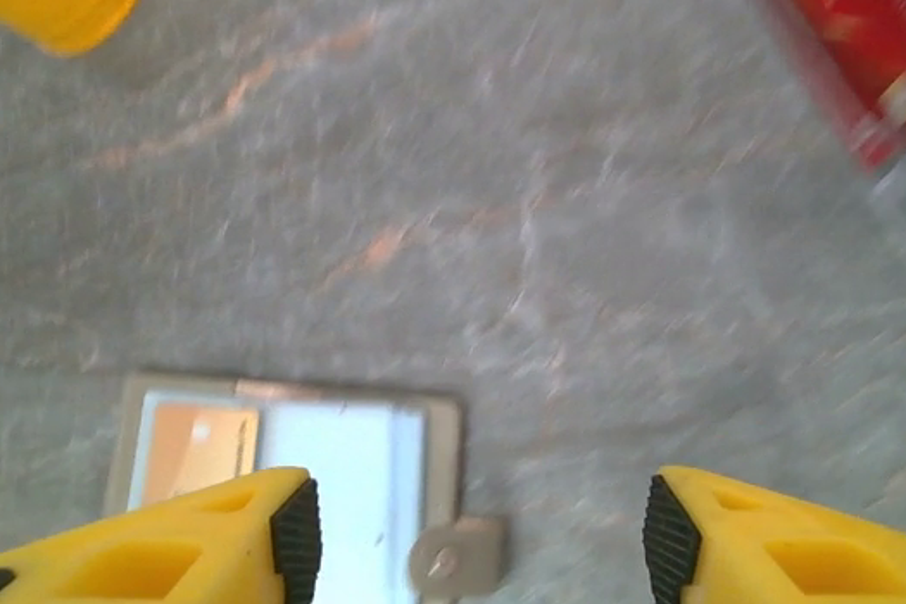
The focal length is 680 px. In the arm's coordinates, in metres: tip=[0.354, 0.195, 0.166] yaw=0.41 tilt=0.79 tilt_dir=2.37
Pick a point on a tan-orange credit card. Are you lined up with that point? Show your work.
Tan-orange credit card: at (202, 446)
Spot straight below the gripper: (637, 454)
Offset right in the picture ≈ -0.173 m
Offset up in the picture ≈ 0.001 m
Picture right, in the arm's axes = (cos(yaw), sin(yaw)) = (cos(0.41), sin(0.41)) = (0.917, 0.399)
Picture up, in the arm's axes = (-sin(yaw), cos(yaw)) = (-0.399, 0.917)
Move = offset right * picture right + offset up * picture up = -0.173 * (0.917, 0.399) + 0.001 * (-0.399, 0.917) = (-0.159, -0.068) m
Target = tip + move = (0.354, 0.195) + (-0.159, -0.068) = (0.195, 0.127) m
Distance to move = sqrt((-0.159)^2 + (-0.068)^2) = 0.173 m
Lined up (within 0.02 m)? 0.173 >= 0.02, so no
